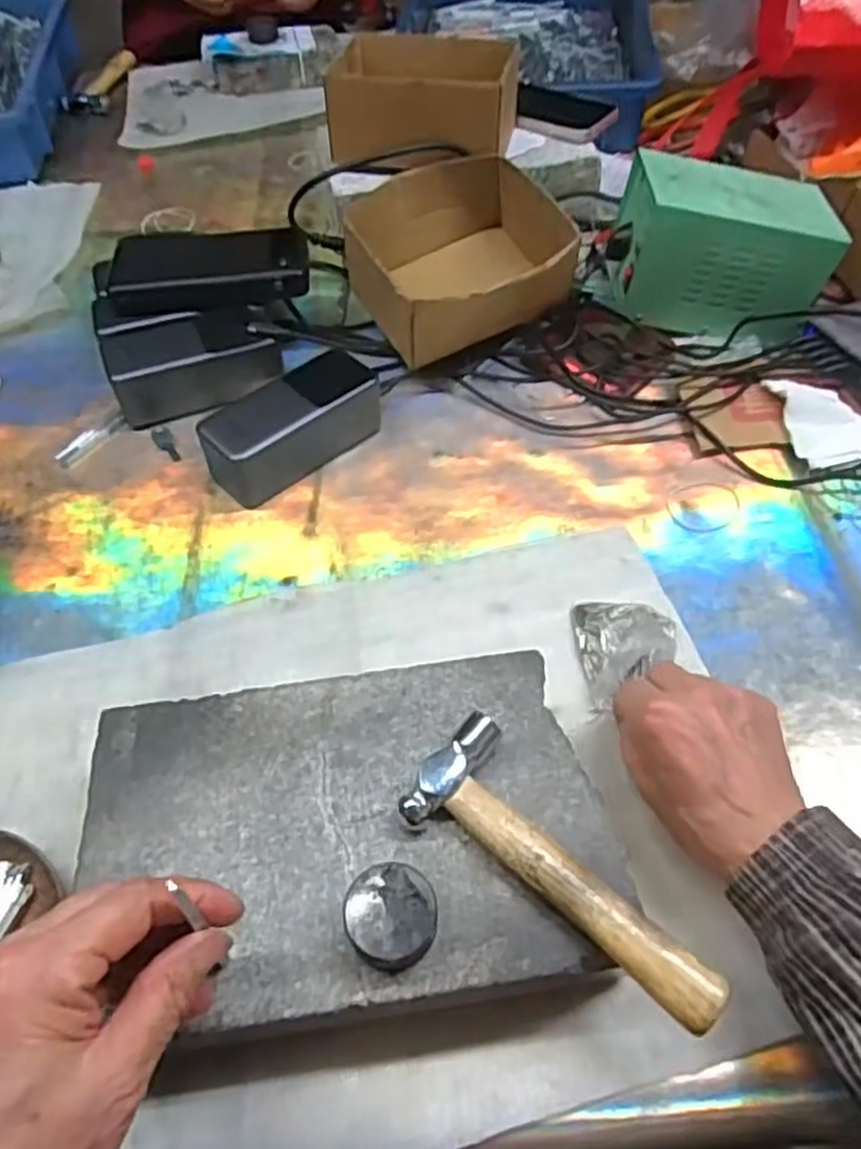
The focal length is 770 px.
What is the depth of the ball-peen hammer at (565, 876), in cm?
33.3
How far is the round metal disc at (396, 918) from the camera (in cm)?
31.9
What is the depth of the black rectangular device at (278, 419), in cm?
55.9
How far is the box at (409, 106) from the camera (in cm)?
65.2
